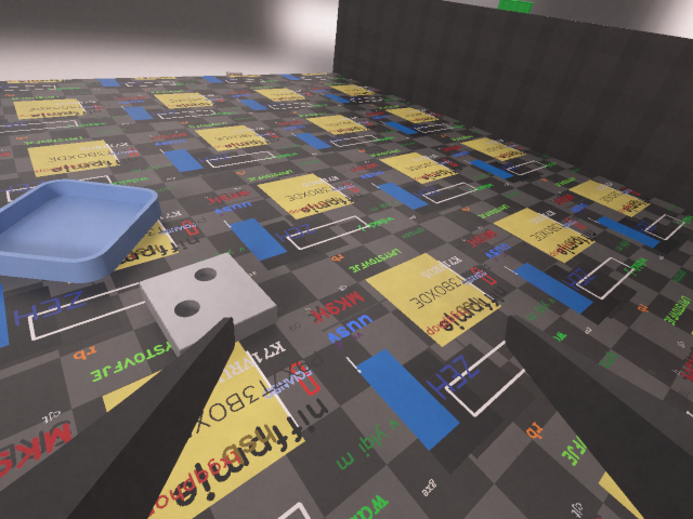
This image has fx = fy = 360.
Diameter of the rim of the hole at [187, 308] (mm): 14 millimeters
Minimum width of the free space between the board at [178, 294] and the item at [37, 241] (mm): 38 millimeters
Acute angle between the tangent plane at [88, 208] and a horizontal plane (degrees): 0 deg
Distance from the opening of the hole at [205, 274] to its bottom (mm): 7 millimeters
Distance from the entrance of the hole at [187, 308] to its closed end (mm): 9 millimeters
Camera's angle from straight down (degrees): 53 deg
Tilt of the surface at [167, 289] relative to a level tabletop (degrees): 0 deg
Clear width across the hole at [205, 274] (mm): 14 millimeters
